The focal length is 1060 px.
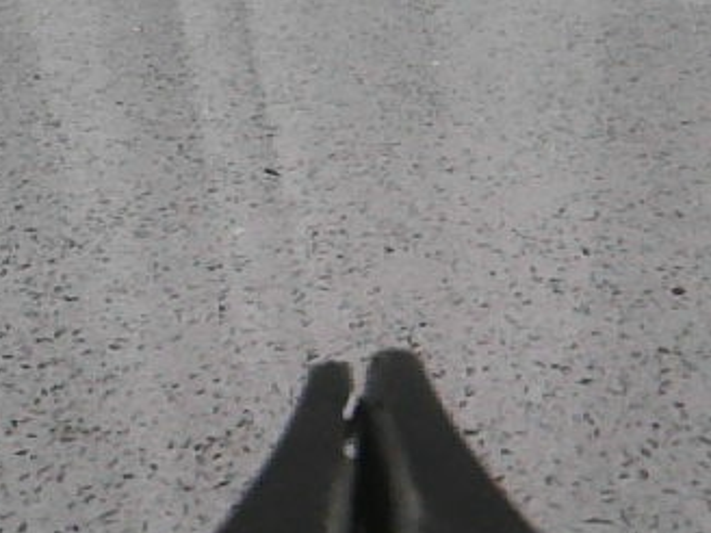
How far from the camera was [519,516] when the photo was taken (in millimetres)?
85

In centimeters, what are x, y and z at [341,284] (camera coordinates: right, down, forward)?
(-0.4, 0.5, 27.6)

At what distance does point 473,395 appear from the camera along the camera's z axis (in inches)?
9.46

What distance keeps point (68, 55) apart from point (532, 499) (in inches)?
10.93

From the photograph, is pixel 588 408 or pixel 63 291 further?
pixel 63 291

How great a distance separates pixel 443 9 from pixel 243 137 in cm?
13.5

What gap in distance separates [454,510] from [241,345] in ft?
0.58

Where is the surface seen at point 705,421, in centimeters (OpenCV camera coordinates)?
(7.4, 3.2, 23.1)

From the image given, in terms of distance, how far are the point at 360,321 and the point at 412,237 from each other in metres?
0.04

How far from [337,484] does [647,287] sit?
0.648 feet

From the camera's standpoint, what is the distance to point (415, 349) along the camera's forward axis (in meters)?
0.25

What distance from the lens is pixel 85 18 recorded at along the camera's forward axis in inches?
17.59

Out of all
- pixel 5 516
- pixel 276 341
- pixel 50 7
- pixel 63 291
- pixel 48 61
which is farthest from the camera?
pixel 50 7

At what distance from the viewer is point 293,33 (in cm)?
42.3

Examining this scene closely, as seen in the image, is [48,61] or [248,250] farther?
[48,61]

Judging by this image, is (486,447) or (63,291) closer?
(486,447)

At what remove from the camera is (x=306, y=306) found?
270mm

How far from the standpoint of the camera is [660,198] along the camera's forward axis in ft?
1.00

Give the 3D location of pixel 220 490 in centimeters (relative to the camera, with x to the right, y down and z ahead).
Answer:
(-2.7, 4.4, 22.1)

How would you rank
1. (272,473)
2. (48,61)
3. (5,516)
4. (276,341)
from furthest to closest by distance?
1. (48,61)
2. (276,341)
3. (5,516)
4. (272,473)

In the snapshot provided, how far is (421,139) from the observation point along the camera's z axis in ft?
1.12

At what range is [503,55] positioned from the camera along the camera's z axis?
0.40 m

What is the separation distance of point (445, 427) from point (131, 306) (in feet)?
0.61
